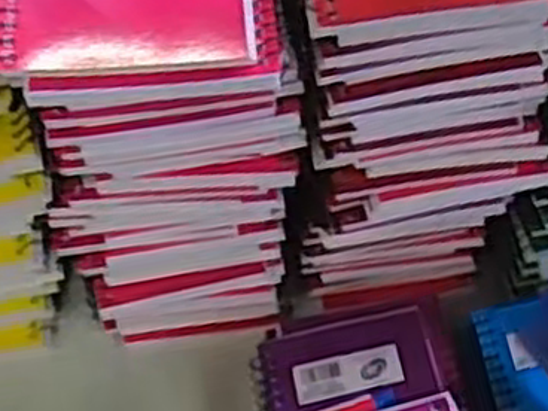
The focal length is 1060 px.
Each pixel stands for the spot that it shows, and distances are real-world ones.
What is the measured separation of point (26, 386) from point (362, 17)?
301 mm

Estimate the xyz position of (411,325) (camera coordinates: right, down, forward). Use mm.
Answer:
(67, 59, 515)

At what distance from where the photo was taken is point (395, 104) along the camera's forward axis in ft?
1.318

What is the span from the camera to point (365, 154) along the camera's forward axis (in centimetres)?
44.4

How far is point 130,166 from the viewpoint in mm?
448

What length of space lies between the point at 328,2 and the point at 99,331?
10.78 inches

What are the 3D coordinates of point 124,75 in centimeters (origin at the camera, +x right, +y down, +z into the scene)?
(-4.8, -4.3, 35.4)

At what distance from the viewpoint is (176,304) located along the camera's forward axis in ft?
1.842

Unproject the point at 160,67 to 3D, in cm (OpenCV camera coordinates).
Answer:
(-3.6, -4.5, 35.2)

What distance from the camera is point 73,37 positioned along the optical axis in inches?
13.87

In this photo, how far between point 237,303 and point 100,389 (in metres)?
0.079

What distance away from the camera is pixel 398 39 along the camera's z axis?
1.191 feet

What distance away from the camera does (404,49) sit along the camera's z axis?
37.1 cm

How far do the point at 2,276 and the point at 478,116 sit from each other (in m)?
0.246

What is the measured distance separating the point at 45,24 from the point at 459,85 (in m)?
0.150

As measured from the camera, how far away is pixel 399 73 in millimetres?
380

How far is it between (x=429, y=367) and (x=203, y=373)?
0.118 metres

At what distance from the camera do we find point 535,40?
14.54 inches
